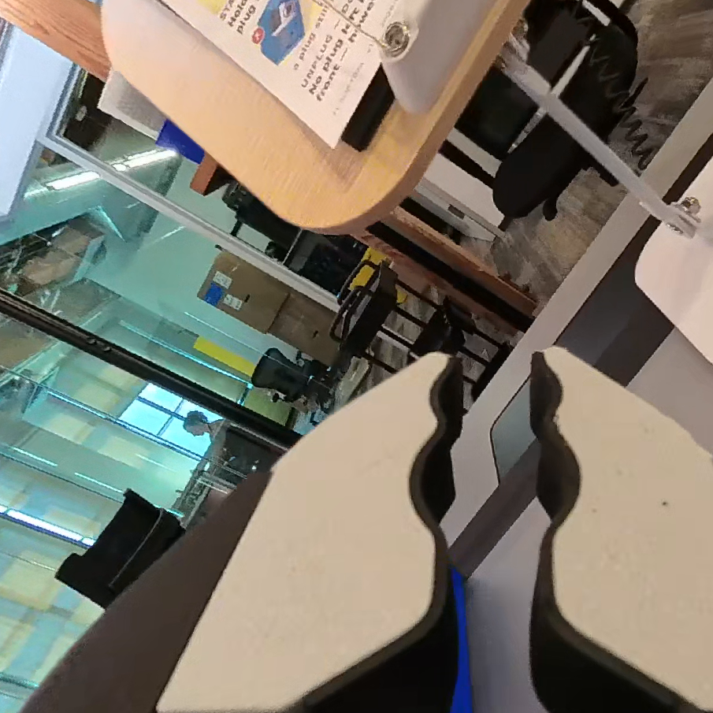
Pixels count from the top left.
[request] I need to know: is the surface at column 516, row 279 nearer the camera than the surface at column 506, row 38 is? (Y/N)
[reply] N
[request] So how far is the surface at column 101, row 659 from the surface at column 588, row 567? (in inches) Use a full sentence.
[reply] The 3D distance between the surface at column 101, row 659 and the surface at column 588, row 567 comes to 2.2 in.
[request] Can you tell how far the surface at column 86, row 709 is from the camera? (in inches) Use a full sentence.
[reply] Measured from the camera, the surface at column 86, row 709 is 2.7 in away.
[request] Depth of the surface at column 521, row 461 from the viewer? (in inches) Use a full sentence.
[reply] Along the camera's viewing axis, the surface at column 521, row 461 is 15.3 in out.
[request] How far from the camera would you say the surface at column 137, row 569 is? (in inches) Use a full sentence.
[reply] Looking through the camera, the surface at column 137, row 569 is about 40.3 in away.
[request] How much distance separates the camera from the surface at column 101, row 659? (in inches) Use a full sentence.
[reply] From the viewpoint of this photo, the surface at column 101, row 659 is 2.9 in away.
